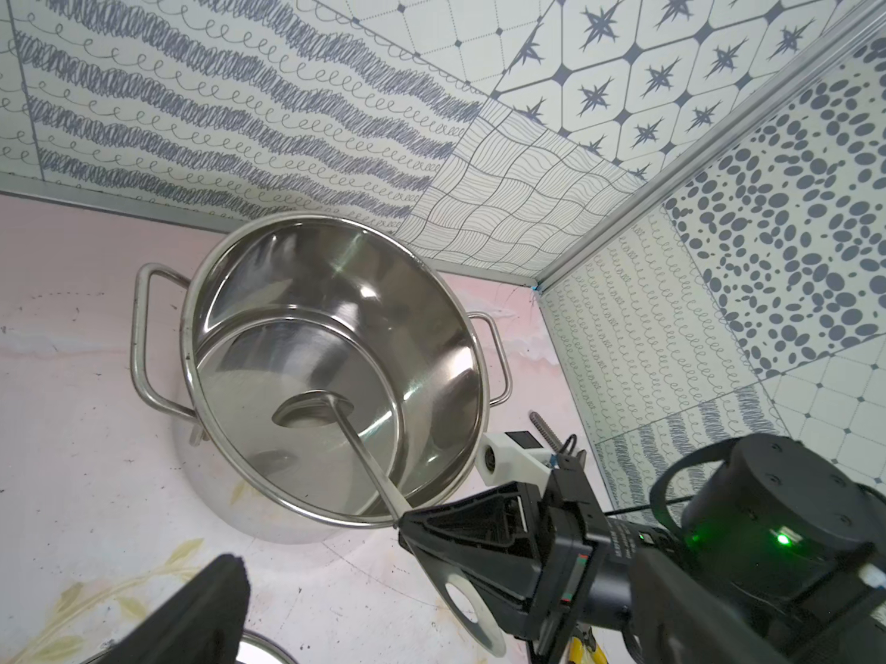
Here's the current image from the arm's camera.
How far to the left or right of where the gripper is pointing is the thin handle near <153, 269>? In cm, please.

left: 18.8

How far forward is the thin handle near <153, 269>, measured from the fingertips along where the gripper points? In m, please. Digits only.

0.197

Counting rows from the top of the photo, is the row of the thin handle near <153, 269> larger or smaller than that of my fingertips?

smaller

